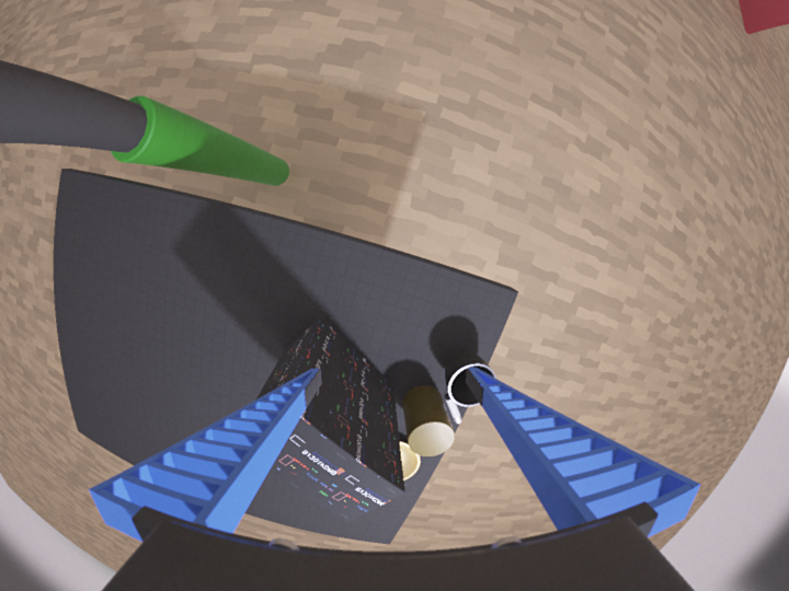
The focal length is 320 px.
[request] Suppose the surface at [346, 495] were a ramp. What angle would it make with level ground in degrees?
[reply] 0 deg
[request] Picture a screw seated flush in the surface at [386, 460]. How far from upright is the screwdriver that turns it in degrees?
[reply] 90 deg
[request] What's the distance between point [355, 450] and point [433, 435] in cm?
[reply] 13.3 cm
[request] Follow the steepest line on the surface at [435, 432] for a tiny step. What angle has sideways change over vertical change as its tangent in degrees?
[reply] 90 deg
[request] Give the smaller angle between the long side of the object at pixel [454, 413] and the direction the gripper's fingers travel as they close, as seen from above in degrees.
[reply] 68 deg
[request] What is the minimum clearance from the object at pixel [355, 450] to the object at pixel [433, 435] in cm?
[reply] 2.0 cm
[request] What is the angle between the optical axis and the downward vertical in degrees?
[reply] 16 deg
